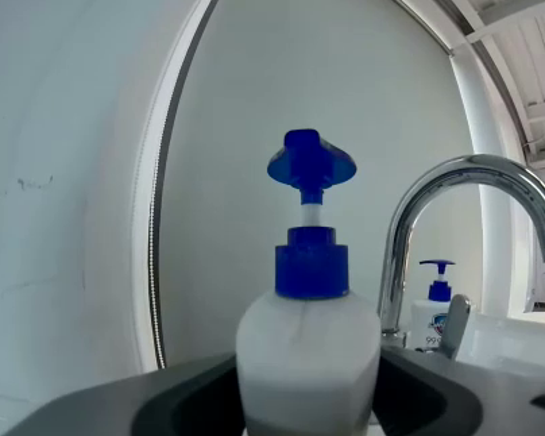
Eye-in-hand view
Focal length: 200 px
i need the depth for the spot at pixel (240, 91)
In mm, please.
The spot at pixel (240, 91) sits 382 millimetres from the camera.
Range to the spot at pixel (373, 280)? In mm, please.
The depth of the spot at pixel (373, 280) is 419 millimetres.
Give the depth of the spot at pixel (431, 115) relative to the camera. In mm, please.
The distance between the camera and the spot at pixel (431, 115) comes out to 588 millimetres.
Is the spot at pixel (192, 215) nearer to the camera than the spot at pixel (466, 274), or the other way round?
Measured from the camera, the closer of the spot at pixel (466, 274) and the spot at pixel (192, 215) is the spot at pixel (192, 215).
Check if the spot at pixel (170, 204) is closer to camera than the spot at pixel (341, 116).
Yes.
